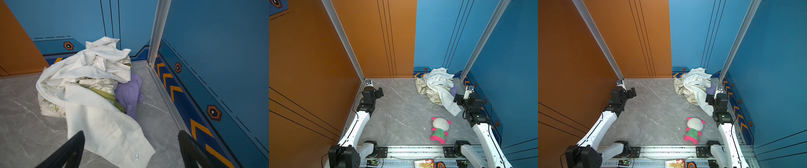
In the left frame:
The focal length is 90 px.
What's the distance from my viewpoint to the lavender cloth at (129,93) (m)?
About 0.375 meters.
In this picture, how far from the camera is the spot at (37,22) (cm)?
38.3 centimeters, roughly.
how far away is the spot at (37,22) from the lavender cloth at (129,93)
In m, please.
Straight line: 0.460 meters.
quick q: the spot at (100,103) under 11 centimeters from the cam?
Nope.
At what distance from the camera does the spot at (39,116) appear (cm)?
Roughly 35.7 centimeters from the viewpoint.
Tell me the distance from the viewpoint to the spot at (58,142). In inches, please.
It's 12.1 inches away.
